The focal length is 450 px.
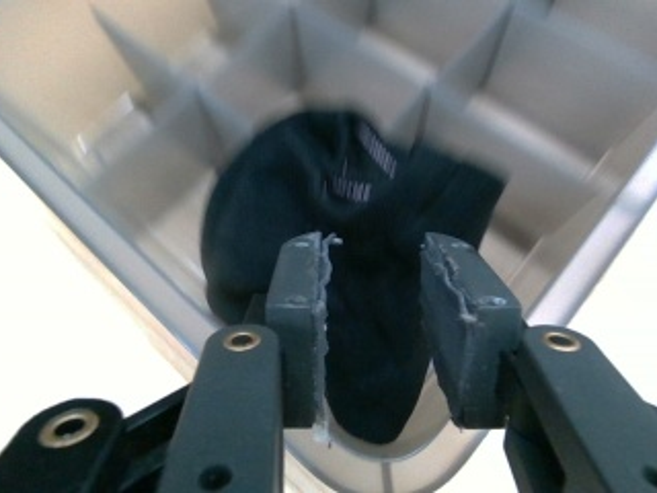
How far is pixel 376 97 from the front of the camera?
0.20 meters

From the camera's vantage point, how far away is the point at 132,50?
8.27 inches

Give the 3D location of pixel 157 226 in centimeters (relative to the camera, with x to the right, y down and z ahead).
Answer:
(-8.2, -0.9, 21.6)

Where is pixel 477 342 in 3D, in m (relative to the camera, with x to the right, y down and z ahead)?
(0.025, 0.016, 0.074)

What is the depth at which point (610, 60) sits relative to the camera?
6.95 inches

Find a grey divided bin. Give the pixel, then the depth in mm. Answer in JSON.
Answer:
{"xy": [35, 70], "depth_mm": 201}

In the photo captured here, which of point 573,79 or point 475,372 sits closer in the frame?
point 475,372

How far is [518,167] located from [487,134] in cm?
1.8

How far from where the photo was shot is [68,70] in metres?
0.21

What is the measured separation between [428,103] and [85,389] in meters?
0.19

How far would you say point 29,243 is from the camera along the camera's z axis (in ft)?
0.73

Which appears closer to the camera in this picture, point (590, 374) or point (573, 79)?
point (590, 374)

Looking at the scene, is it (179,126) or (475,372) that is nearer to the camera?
(475,372)

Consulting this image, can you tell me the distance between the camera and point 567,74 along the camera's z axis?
192mm

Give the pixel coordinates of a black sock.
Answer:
(356, 194)

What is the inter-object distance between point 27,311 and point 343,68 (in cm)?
18.3

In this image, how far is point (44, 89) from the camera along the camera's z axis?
8.18 inches

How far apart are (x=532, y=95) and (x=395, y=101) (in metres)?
0.07

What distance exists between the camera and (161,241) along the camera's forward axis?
8.39 inches
